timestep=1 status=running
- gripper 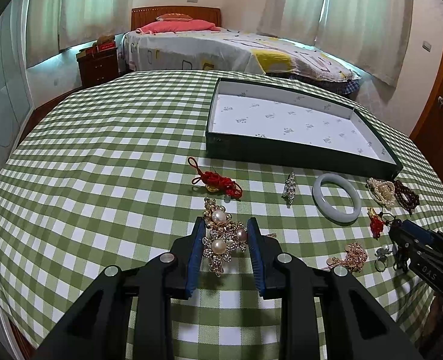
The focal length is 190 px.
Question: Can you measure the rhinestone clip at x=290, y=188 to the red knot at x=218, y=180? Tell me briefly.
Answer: The distance is about 2.9 inches.

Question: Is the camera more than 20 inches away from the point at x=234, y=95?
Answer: No.

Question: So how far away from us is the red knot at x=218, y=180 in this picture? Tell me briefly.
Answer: 6.9 inches, roughly.

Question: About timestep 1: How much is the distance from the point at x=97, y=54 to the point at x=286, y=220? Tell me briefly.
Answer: Around 86.0 inches, point to point.

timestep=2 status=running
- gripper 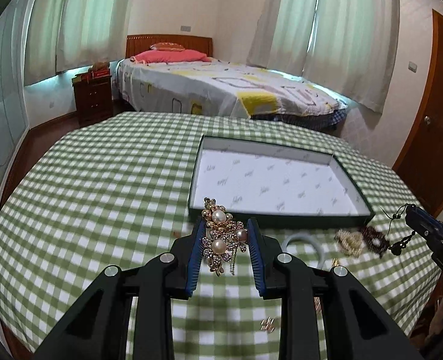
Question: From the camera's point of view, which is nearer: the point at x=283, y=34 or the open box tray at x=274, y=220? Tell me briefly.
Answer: Going with the open box tray at x=274, y=220.

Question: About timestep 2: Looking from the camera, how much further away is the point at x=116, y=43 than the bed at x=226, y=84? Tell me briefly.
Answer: The gap is 30.6 inches.

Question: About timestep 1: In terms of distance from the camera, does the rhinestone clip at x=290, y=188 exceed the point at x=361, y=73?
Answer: No.

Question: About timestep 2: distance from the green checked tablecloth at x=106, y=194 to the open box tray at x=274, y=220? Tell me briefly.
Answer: About 10.6 inches.

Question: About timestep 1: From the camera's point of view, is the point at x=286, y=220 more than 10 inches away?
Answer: No.

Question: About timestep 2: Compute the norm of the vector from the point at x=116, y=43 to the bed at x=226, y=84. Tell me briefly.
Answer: About 75.7 inches, straight-line.

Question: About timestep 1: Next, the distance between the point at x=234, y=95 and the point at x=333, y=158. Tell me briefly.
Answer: It comes to 9.3 inches.

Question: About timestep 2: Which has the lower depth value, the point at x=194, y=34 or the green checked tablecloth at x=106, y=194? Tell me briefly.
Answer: The green checked tablecloth at x=106, y=194, it seems.

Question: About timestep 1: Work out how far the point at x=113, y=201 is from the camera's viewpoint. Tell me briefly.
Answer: Looks like 6.4 inches.

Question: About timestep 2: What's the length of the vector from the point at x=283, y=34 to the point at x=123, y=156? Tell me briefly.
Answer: Straight line: 81.7 inches.

